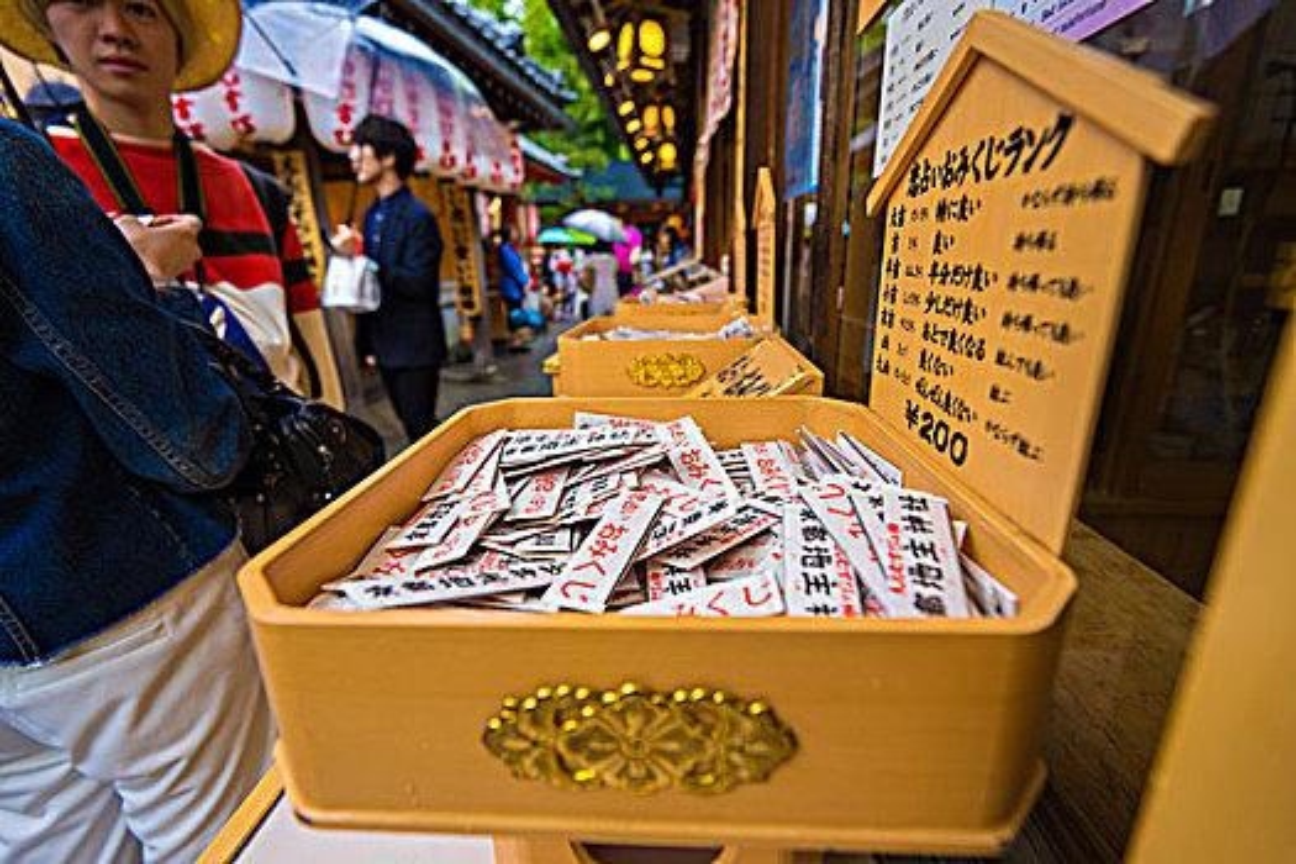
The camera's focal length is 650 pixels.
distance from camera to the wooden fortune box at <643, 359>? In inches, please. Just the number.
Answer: 30.8
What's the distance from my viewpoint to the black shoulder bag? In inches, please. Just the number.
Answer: 29.2
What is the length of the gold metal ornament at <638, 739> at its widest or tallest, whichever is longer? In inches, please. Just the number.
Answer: 6.1
